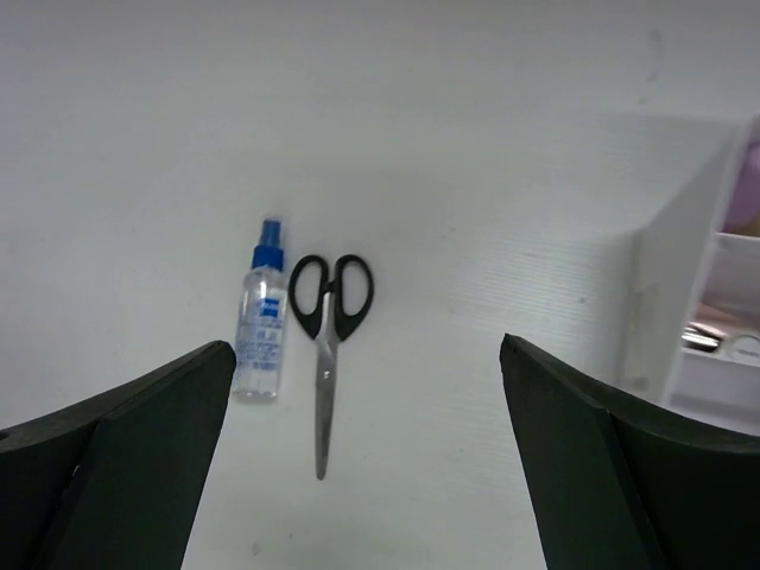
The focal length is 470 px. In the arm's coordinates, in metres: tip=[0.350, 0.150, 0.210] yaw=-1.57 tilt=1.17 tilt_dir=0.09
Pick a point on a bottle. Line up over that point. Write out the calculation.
Bottle: at (265, 284)
Spot straight below the gripper: (426, 390)
Error right in the image ≈ -0.108 m
Error up in the image ≈ 0.073 m
Image right, in the arm's axes = (cos(yaw), sin(yaw)) = (cos(-1.57), sin(-1.57)) = (0.001, -1.000)
Image up, in the arm's axes = (-sin(yaw), cos(yaw)) = (1.000, 0.001)
Move = error right * image right + error up * image up = -0.108 * (0.001, -1.000) + 0.073 * (1.000, 0.001) = (0.073, 0.108) m
Goal = tip + move = (0.350, 0.150) + (0.073, 0.108) = (0.423, 0.258) m
Distance to move = sqrt(0.073^2 + 0.108^2) = 0.130 m
Lined up before the move (within 0.02 m)? 0.130 >= 0.02, so no
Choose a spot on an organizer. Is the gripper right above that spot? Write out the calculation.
Organizer: at (686, 264)
Spot straight below the gripper: (426, 390)
Error right in the image ≈ 0.136 m
Error up in the image ≈ 0.050 m
Image right, in the arm's axes = (cos(yaw), sin(yaw)) = (cos(-1.57), sin(-1.57)) = (0.001, -1.000)
Image up, in the arm's axes = (-sin(yaw), cos(yaw)) = (1.000, 0.001)
Move = error right * image right + error up * image up = 0.136 * (0.001, -1.000) + 0.050 * (1.000, 0.001) = (0.050, -0.136) m
Goal = tip + move = (0.350, 0.150) + (0.050, -0.136) = (0.400, 0.014) m
Distance to move = sqrt(0.050^2 + (-0.136)^2) = 0.145 m
Lined up (within 0.02 m)? 0.145 >= 0.02, so no
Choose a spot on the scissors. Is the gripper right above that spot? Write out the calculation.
Scissors: at (328, 325)
Spot straight below the gripper: (426, 390)
Error right in the image ≈ -0.068 m
Error up in the image ≈ 0.047 m
Image right, in the arm's axes = (cos(yaw), sin(yaw)) = (cos(-1.57), sin(-1.57)) = (0.001, -1.000)
Image up, in the arm's axes = (-sin(yaw), cos(yaw)) = (1.000, 0.001)
Move = error right * image right + error up * image up = -0.068 * (0.001, -1.000) + 0.047 * (1.000, 0.001) = (0.047, 0.068) m
Goal = tip + move = (0.350, 0.150) + (0.047, 0.068) = (0.397, 0.218) m
Distance to move = sqrt(0.047^2 + 0.068^2) = 0.083 m
Lined up (within 0.02 m)? 0.083 >= 0.02, so no
